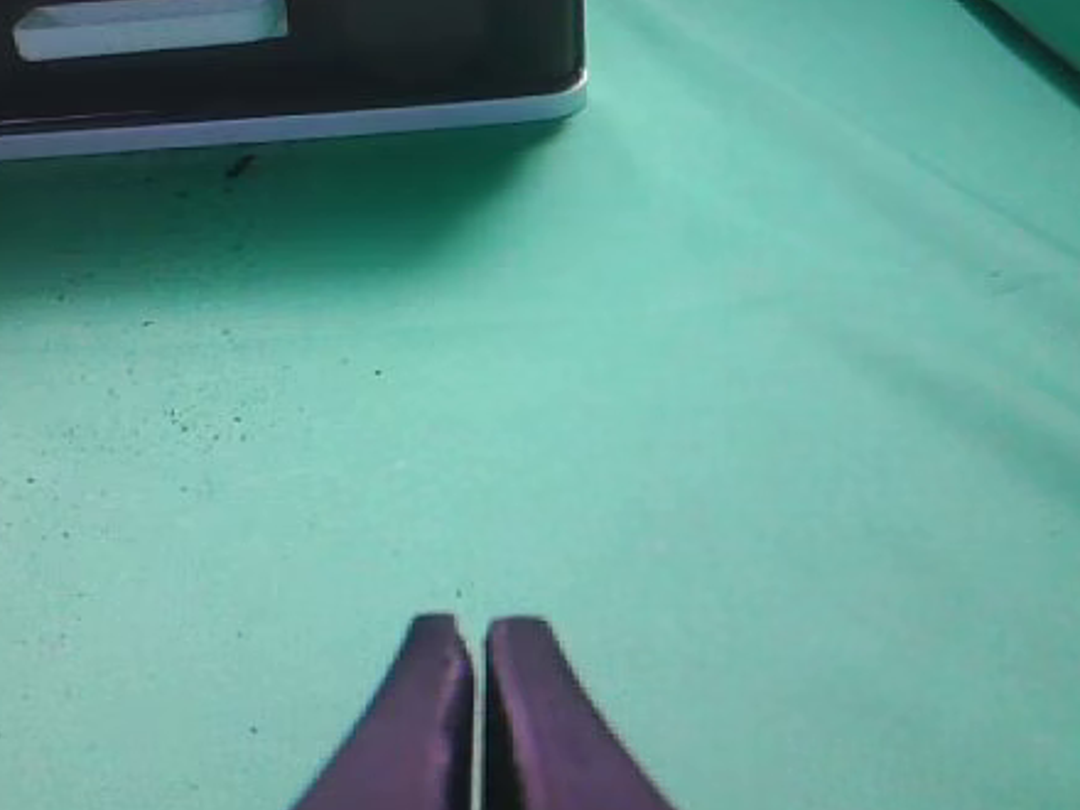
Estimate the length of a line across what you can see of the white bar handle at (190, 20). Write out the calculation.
Actual size ≈ 10.4 cm
Edge pixels: (15, 37), (286, 12)
Apparent size = √((286 - 15)² + (37 - 12)²) = 272 px
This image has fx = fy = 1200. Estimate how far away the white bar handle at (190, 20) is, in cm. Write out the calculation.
Distance = focal length · actual size / apparent size = 1200 · 10.4 / 272 = 45.9 cm
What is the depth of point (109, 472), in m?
0.35
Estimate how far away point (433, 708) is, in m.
0.09
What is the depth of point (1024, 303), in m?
0.37
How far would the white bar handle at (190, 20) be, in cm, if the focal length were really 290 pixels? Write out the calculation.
Distance = focal length · actual size / apparent size = 290 · 10.4 / 272 = 11.1 cm
